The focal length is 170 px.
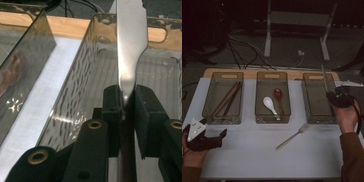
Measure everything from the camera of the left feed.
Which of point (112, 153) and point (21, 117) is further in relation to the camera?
point (21, 117)

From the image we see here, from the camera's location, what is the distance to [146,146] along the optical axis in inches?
2.89

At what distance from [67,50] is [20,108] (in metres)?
0.14

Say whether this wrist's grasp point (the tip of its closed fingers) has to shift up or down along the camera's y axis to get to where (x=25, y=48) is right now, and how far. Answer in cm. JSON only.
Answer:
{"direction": "up", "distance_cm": 6.9}

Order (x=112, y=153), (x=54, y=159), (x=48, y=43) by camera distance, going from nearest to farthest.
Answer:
1. (x=54, y=159)
2. (x=112, y=153)
3. (x=48, y=43)

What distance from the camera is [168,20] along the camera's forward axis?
0.755 feet

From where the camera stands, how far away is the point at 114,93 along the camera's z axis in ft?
0.29

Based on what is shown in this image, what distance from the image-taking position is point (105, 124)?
0.07 metres

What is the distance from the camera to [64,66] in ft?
1.01

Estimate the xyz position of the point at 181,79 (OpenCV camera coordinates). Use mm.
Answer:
(143, -19, 245)

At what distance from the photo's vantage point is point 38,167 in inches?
2.16

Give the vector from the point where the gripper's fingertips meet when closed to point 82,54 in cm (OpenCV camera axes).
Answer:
(-3.4, -5.7, 12.1)

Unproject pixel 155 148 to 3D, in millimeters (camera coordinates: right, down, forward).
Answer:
(30, 27, 73)

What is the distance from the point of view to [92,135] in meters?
0.07

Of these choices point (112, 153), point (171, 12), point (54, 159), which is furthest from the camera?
point (171, 12)

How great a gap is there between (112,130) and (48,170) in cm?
3.3

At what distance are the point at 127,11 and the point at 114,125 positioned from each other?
0.232 ft

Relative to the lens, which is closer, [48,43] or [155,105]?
[155,105]

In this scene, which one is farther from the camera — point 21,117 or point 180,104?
point 21,117

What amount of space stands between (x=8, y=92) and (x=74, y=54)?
0.14 metres

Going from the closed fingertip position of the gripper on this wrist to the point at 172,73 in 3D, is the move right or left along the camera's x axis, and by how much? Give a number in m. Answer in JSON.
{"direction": "right", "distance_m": 0.118}

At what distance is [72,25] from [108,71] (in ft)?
0.61

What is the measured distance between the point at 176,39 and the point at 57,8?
1.54 m

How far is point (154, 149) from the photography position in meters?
0.07

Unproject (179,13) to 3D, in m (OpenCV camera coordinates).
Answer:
(0.741, -0.655, 1.298)

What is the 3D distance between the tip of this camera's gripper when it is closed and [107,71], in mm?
181

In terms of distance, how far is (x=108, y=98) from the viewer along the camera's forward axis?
0.283ft
